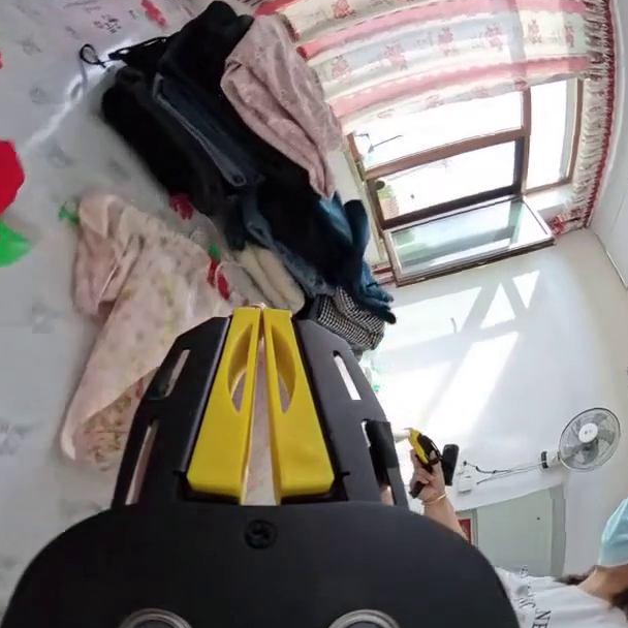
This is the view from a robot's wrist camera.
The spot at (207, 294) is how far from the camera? 53 centimeters
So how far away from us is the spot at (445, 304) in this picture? 246 centimeters
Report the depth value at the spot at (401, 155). 204 centimeters
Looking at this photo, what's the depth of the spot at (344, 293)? 80 centimeters
